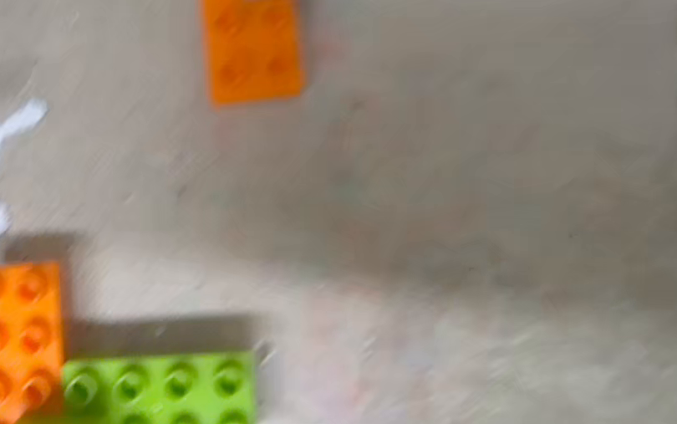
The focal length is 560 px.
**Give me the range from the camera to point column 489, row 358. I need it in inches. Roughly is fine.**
9 inches

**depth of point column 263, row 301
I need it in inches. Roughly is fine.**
8 inches

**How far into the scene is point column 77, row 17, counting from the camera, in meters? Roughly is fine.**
0.19 meters

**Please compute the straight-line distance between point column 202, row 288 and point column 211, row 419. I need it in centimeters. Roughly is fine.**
4 centimeters

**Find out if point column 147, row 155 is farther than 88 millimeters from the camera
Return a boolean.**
true

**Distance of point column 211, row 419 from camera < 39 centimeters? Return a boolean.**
true

